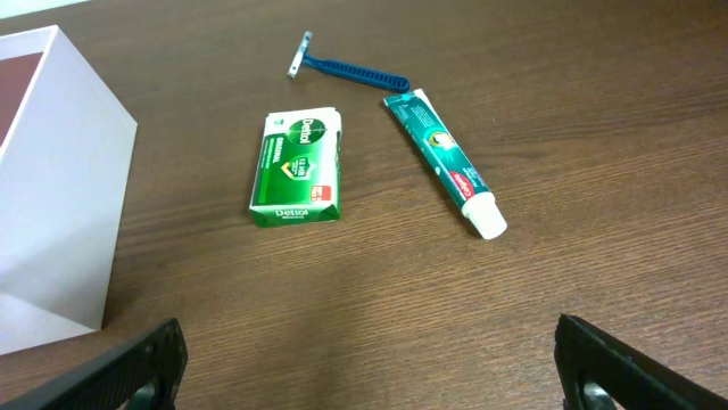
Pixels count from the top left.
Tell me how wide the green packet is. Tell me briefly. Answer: A gripper closing on the green packet needs an opening of about 56 mm.
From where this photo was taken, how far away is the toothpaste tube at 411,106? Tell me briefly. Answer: Looking through the camera, the toothpaste tube at 411,106 is about 293 mm away.
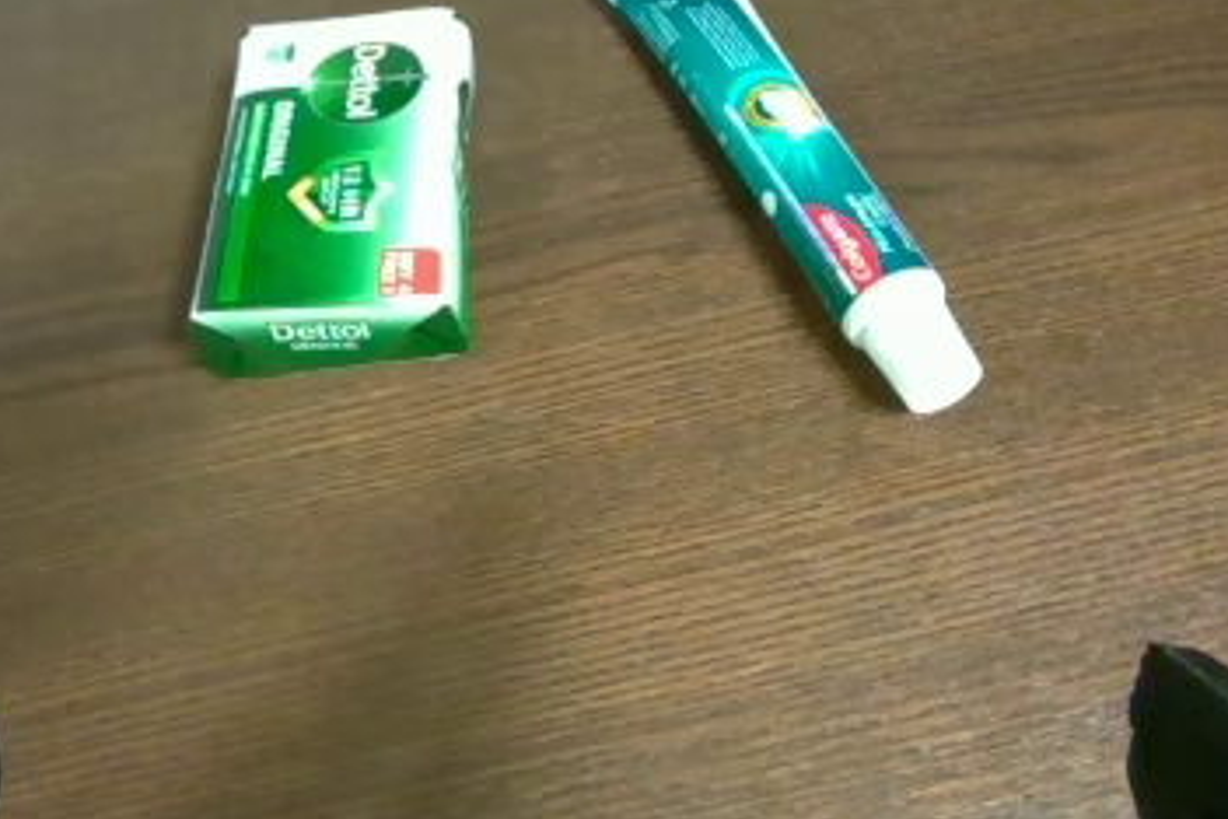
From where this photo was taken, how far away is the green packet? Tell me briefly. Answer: Looking through the camera, the green packet is about 246 mm away.
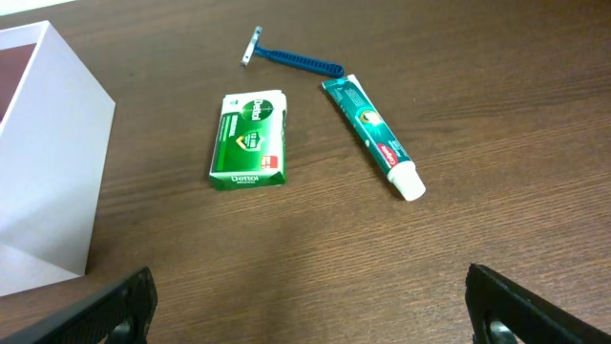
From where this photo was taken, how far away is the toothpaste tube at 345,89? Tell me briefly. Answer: Looking through the camera, the toothpaste tube at 345,89 is about 293 mm away.
